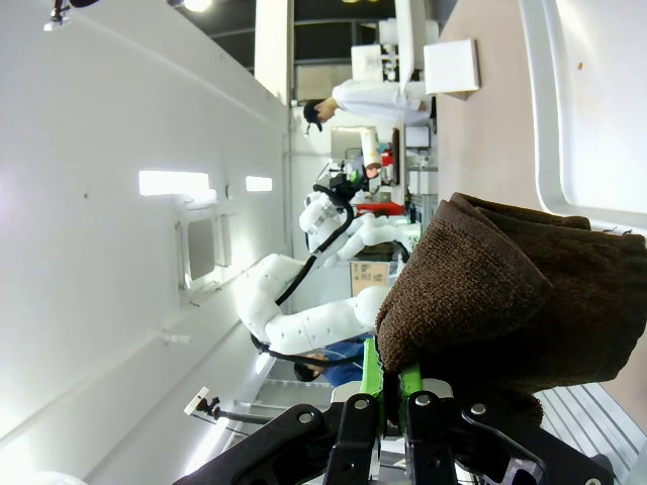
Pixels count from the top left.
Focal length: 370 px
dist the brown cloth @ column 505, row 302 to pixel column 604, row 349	62 mm
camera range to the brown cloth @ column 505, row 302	106 mm
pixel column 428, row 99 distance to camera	2208 mm
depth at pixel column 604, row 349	115 mm
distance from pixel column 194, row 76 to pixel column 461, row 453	3518 mm
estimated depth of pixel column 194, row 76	2962 mm
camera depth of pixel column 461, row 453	89 mm
